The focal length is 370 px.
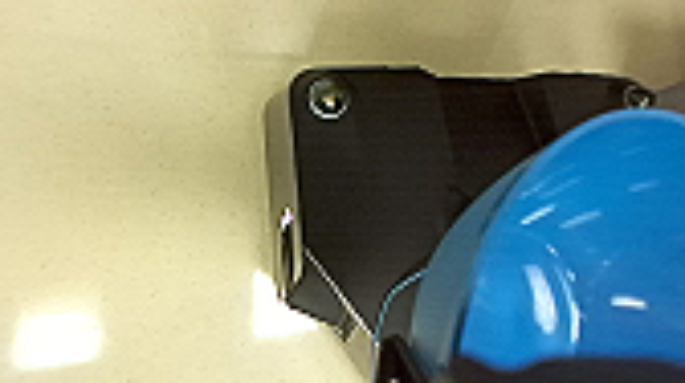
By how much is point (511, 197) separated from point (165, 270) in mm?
725

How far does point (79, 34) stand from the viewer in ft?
2.406

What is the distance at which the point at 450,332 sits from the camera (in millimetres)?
117

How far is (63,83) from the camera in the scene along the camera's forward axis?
718mm

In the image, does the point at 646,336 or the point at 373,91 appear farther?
the point at 373,91

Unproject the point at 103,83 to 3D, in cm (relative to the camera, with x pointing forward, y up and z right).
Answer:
(73.2, 21.5, -47.2)

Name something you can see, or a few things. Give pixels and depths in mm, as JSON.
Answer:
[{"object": "blue bowl", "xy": [572, 254], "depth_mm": 173}]

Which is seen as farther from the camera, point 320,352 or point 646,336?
point 320,352

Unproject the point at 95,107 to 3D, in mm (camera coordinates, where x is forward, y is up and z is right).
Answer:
(723, 164, -483)

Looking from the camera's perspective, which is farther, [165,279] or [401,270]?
[165,279]

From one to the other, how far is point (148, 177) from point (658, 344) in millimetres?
771

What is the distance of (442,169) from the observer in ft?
1.657

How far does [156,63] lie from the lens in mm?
755

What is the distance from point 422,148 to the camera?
0.508 m

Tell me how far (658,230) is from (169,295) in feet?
2.439

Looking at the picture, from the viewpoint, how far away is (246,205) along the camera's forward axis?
0.754 metres

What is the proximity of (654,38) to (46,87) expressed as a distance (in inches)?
62.54

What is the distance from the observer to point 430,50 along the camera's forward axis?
910 millimetres
